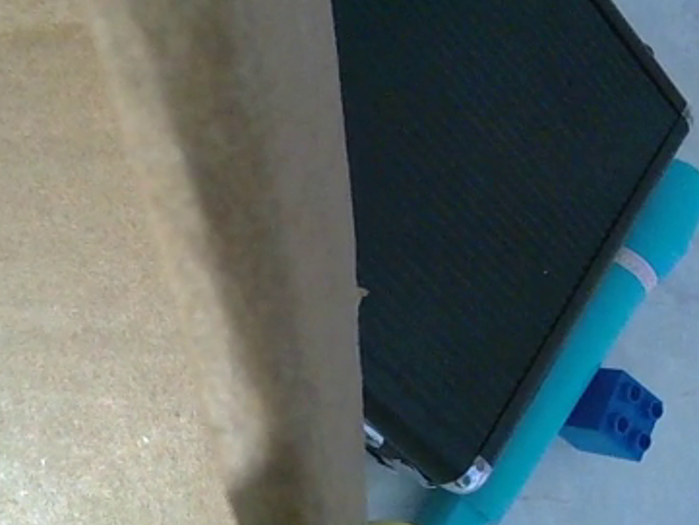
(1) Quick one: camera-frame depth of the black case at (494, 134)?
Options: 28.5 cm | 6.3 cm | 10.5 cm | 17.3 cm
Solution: 28.5 cm
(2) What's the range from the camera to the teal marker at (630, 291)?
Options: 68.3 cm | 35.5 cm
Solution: 35.5 cm
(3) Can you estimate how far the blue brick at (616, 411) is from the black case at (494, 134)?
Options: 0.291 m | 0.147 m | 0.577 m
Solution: 0.147 m
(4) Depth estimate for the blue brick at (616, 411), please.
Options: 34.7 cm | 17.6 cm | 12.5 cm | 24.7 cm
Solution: 34.7 cm
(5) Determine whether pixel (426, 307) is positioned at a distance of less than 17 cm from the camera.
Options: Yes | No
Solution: No
